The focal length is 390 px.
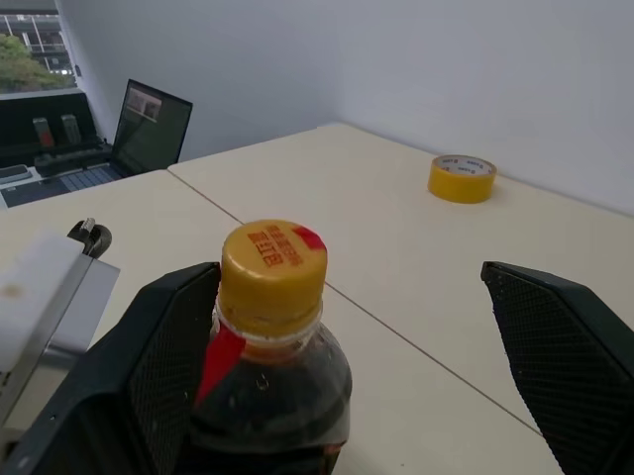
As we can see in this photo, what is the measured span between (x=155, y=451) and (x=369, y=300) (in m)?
0.29

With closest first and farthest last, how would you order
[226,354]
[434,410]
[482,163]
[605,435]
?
[605,435] < [226,354] < [434,410] < [482,163]

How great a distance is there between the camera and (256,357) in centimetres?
9.8

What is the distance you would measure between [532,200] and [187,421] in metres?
0.56

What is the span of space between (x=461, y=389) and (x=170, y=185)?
0.43 metres

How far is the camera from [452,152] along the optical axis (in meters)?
0.64

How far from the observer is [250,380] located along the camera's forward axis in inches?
3.88

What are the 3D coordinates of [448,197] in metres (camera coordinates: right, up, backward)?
(0.179, 0.053, -0.516)

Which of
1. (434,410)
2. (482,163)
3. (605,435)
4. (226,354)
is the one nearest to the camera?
(605,435)

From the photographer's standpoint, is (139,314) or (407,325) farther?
(407,325)

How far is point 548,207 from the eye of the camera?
1.682ft

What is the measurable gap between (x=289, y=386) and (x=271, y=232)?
1.61 inches

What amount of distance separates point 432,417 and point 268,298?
0.21 metres

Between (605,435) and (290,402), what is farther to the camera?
(290,402)

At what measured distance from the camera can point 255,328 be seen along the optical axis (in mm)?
92

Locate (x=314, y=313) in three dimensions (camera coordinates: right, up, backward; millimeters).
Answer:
(0, -19, -98)

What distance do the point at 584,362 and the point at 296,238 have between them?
0.210ft

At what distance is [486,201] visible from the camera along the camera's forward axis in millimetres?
521

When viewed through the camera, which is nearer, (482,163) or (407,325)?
(407,325)

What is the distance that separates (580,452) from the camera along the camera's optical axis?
2.62 inches

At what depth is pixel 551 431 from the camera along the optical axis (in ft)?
0.24

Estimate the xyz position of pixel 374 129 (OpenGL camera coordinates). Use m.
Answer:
(0.118, 0.207, -0.743)

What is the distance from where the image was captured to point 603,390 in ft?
0.20
